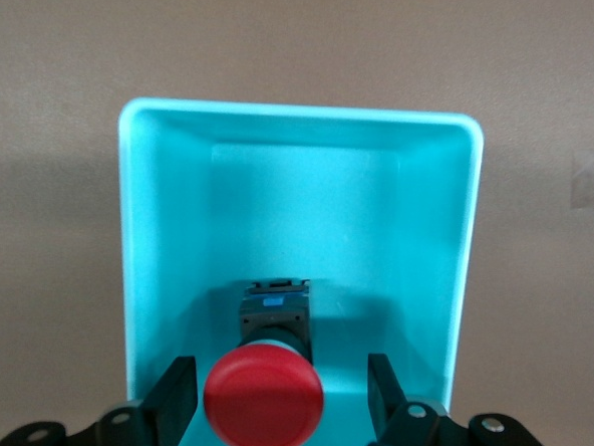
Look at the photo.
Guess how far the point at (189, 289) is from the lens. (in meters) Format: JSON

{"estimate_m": 0.170}

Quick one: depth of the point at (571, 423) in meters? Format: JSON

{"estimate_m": 0.201}

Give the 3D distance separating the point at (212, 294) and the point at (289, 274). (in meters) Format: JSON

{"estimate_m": 0.040}

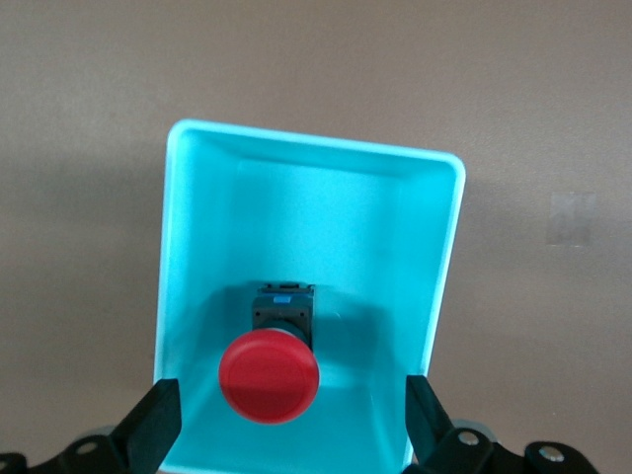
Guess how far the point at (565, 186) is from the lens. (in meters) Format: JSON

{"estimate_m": 0.205}

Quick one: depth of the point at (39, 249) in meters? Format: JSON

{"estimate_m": 0.217}

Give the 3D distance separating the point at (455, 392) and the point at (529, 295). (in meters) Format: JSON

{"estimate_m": 0.071}

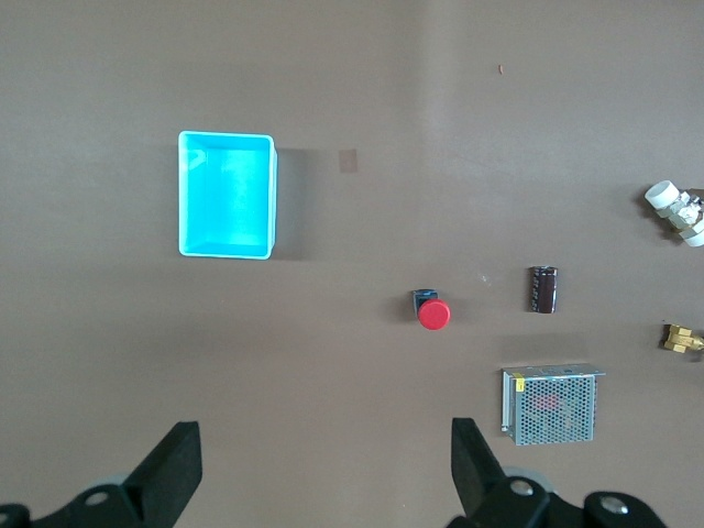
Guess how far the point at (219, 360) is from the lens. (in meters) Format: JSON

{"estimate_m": 0.595}

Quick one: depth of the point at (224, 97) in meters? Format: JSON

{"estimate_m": 0.547}

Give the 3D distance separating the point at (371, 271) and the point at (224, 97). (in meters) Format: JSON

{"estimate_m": 0.296}

